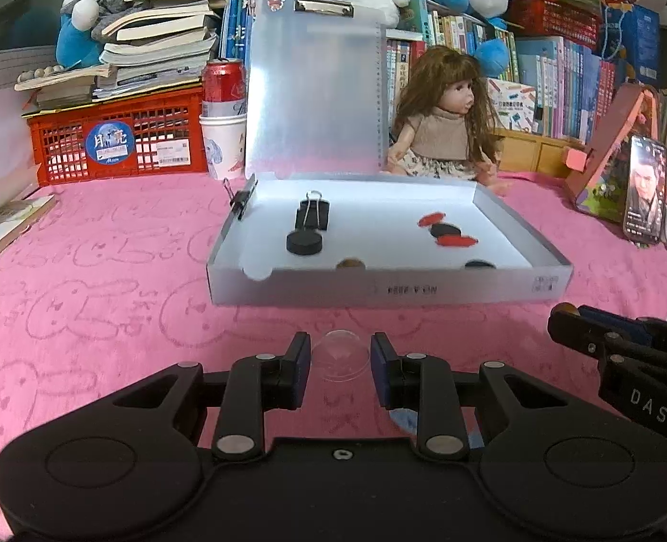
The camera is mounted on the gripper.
Please determine whether the pink-covered bench located at (105, 259) is closer to the camera than the black binder clip located at (312, 214). (yes/no)
Yes.
depth from camera for the white shallow box located at (387, 284)
25 centimetres.
What's the distance from my viewpoint to the black disc located at (303, 243)?
32 centimetres.
Find the real distance, not the image one, between the white shallow box located at (387, 284) and point (285, 43).
46 centimetres.
